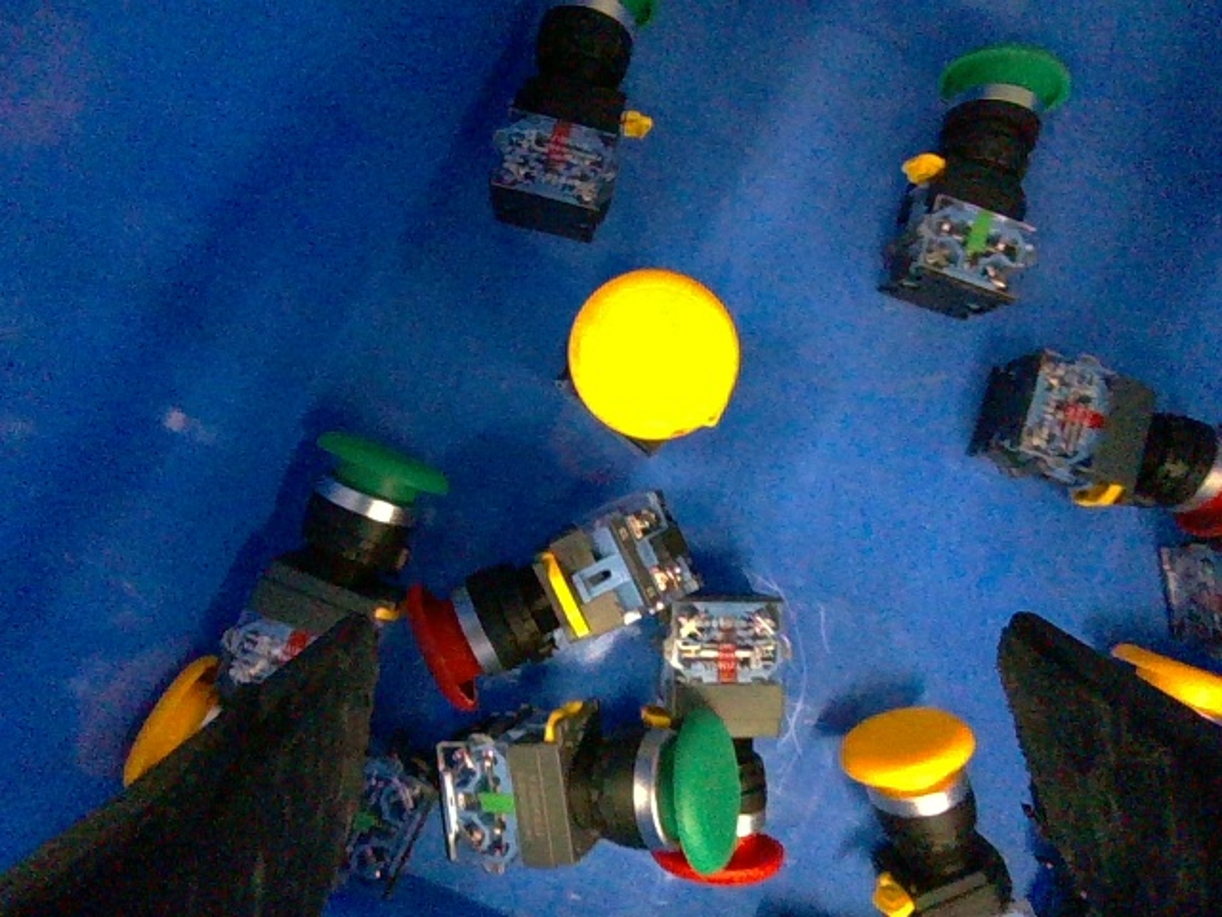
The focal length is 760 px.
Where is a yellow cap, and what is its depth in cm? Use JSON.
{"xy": [655, 354], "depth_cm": 15.6}
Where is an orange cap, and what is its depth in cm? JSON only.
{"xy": [907, 751], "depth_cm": 20.5}
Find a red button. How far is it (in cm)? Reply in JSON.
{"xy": [442, 646], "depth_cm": 19.0}
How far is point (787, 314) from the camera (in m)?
0.24
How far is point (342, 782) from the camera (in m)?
0.09
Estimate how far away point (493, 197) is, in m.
0.22
